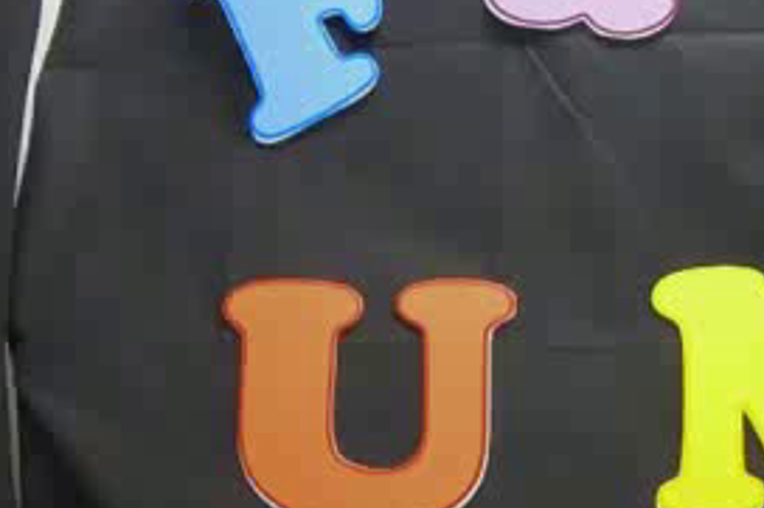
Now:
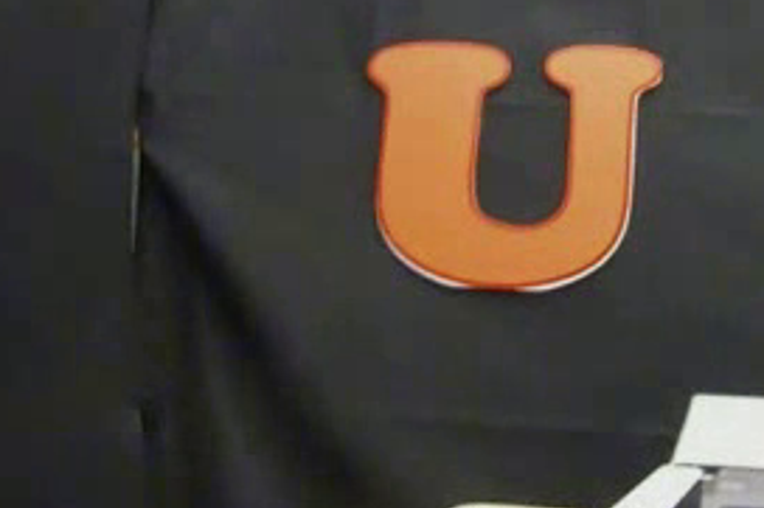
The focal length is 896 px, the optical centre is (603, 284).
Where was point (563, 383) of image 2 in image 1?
out of view
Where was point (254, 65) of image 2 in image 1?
[117, 296]
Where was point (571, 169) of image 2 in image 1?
[428, 411]
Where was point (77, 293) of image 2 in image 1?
out of view
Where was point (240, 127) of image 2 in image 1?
[108, 360]
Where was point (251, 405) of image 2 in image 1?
out of view
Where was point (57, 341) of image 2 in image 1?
out of view
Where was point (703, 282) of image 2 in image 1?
out of view
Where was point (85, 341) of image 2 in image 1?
out of view
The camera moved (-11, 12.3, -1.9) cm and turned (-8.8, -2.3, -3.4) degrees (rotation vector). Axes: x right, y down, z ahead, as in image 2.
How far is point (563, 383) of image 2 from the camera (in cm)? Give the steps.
In image 1: out of view, so can't triangulate
Depth by eye ~ 88.3 cm
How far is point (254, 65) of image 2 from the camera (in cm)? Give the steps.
In image 1: (117, 296)
Lens distortion: too large to triangulate
Depth by eye ~ 92.9 cm
